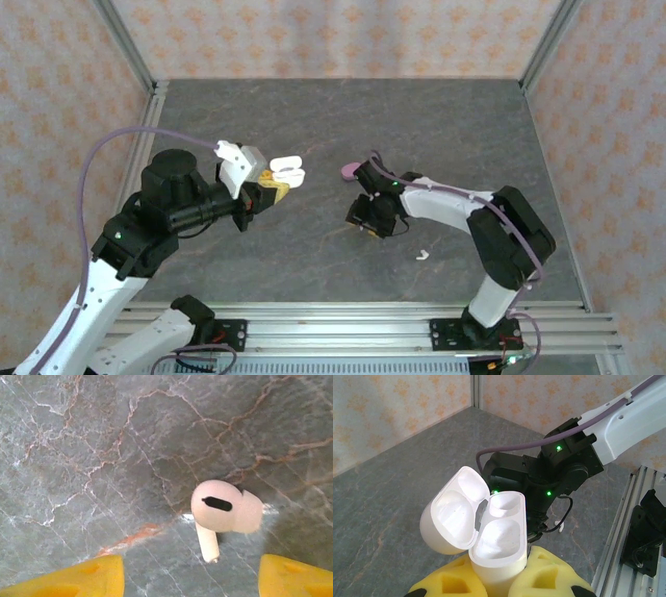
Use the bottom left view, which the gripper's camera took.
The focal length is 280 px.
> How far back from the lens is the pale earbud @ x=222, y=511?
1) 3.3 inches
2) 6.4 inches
1)
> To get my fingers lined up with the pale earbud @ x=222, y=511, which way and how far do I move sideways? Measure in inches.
Right: 0.4 inches
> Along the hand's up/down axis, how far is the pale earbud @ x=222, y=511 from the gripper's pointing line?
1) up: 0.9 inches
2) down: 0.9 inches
1)
